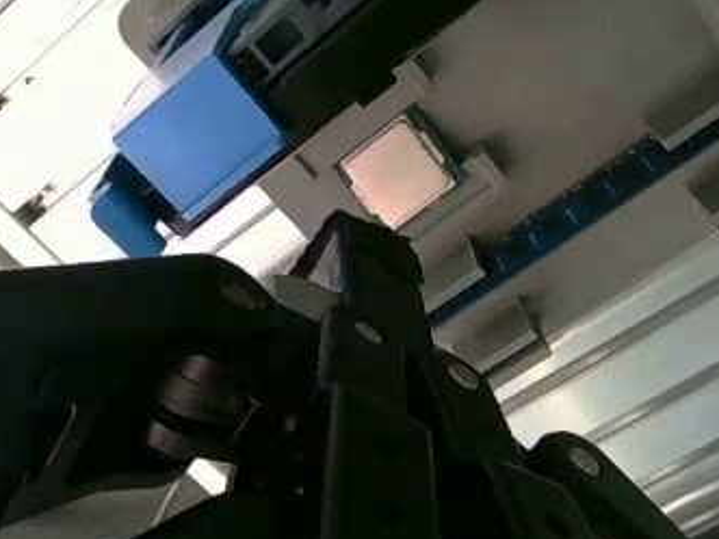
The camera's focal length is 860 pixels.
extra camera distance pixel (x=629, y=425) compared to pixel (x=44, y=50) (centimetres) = 8.8
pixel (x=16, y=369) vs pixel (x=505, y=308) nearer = pixel (x=16, y=369)
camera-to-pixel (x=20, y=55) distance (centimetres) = 31.2
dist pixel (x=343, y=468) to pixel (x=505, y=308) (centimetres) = 27.5
